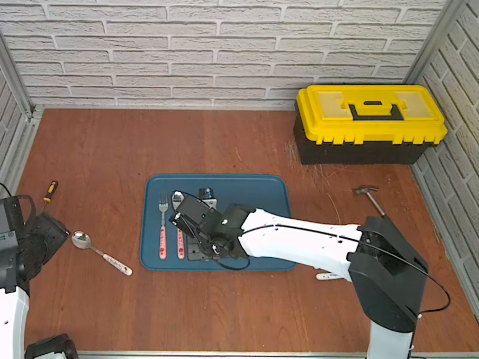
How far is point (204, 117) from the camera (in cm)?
121.8
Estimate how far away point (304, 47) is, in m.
1.09
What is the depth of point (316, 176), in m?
1.08
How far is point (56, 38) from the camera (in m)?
1.07
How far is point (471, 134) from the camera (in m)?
0.92
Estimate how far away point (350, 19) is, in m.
1.02
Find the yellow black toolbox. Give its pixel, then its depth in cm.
(332, 124), 97.6 cm
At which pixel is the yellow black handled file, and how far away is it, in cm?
(53, 184), 103.5 cm
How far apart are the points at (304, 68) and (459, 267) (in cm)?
66.0
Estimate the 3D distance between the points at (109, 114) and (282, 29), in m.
0.58
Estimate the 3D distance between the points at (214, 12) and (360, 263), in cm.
74.5
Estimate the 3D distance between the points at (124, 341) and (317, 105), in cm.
73.3
